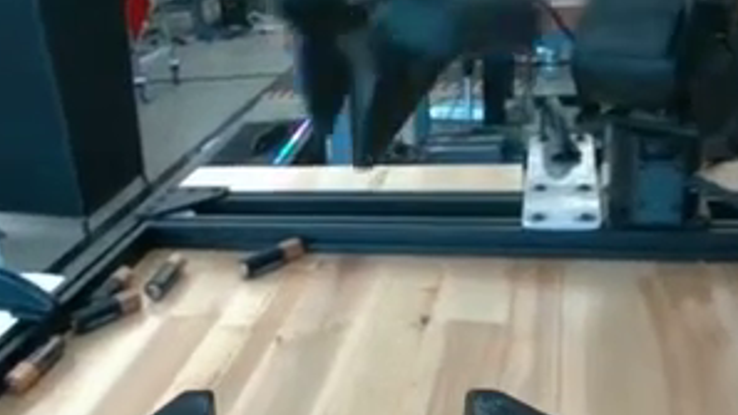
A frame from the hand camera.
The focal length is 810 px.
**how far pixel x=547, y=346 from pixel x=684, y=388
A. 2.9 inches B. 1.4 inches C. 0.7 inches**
A. 2.9 inches

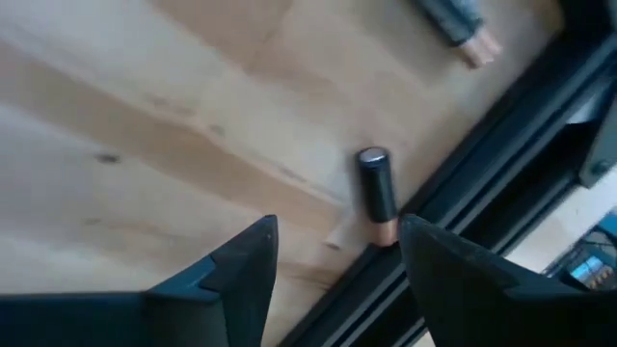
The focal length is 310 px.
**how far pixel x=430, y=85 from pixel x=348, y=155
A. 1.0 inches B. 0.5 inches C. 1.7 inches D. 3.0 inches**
C. 1.7 inches

